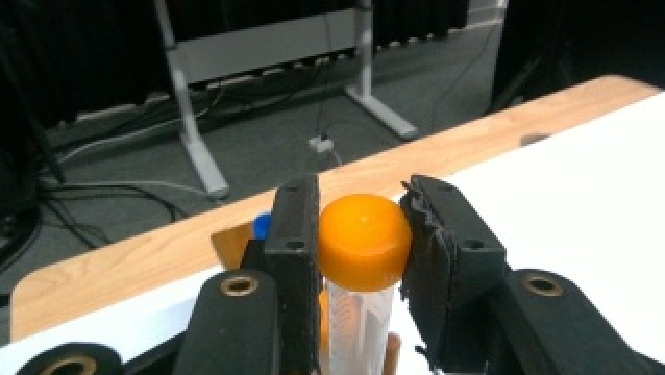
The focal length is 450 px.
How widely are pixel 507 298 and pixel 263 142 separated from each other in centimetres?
170.1

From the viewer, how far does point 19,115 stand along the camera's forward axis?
127.9 cm

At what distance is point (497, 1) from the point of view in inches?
106.74

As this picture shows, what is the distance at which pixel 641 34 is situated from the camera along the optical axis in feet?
3.823

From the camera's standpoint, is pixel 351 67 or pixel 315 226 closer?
pixel 315 226

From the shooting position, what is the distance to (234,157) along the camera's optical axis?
1660 millimetres

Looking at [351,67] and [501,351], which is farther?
[351,67]

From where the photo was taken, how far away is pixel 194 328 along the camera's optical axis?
2.37 inches

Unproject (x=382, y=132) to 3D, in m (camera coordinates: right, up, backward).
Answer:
(0.192, 0.213, -1.767)

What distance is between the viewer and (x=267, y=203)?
451mm

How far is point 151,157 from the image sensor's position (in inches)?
66.88

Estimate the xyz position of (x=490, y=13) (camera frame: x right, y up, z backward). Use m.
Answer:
(0.938, 1.032, -2.733)

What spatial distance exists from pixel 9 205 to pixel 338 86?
1387 mm

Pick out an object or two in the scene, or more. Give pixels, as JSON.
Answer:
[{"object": "clear plastic tube", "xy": [355, 359]}]

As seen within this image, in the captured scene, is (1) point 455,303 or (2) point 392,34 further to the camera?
(2) point 392,34

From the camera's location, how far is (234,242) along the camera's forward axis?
255 millimetres

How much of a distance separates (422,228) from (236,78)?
88.05 inches

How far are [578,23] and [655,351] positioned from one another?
4.418ft
